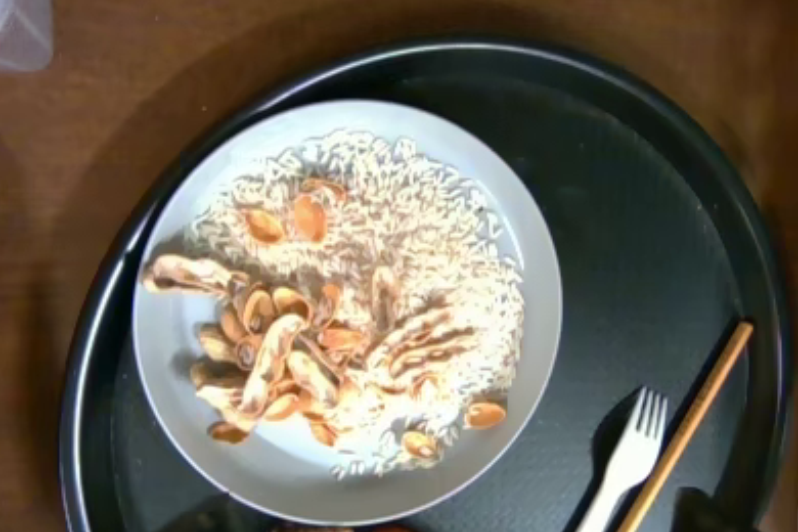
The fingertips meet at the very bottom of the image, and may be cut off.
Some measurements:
Given the gripper's current pointing direction, how far ahead of the fingertips is the bowl near x=275, y=471 (millimeters)?
=> 162 millimeters
How far away is the fork near x=637, y=447 from the hand's fingertips (millimeters)?
=> 280 millimeters
Would the gripper have to move left or right to meet the bowl near x=275, y=471?
=> Left
How much farther forward along the gripper's pointing direction is the rice near x=414, y=226 than the fingertips (millimeters)?
=> 209 millimeters
